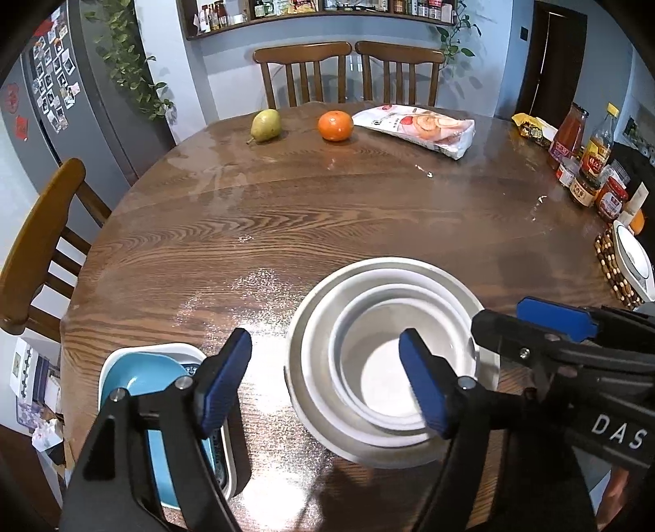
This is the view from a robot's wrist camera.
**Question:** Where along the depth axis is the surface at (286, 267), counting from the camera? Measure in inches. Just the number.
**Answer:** 9.7

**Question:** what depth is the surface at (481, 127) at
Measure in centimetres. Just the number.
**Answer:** 45.8

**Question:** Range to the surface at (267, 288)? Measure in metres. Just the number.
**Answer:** 0.233

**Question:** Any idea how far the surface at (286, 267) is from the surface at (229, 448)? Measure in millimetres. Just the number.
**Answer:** 173

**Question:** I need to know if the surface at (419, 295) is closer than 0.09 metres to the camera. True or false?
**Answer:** False.

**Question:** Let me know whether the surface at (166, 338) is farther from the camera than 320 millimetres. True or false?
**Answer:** False.

